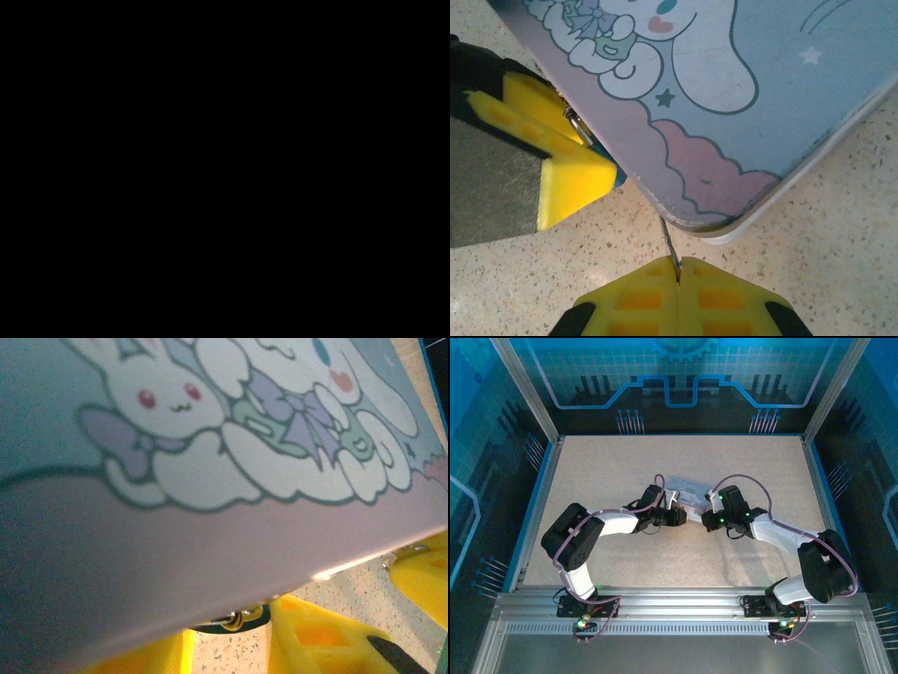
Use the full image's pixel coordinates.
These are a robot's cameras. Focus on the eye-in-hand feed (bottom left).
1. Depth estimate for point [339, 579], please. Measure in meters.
approximately 0.209 m
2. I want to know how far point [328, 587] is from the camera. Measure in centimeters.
approximately 19.9 cm
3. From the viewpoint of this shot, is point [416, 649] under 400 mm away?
yes
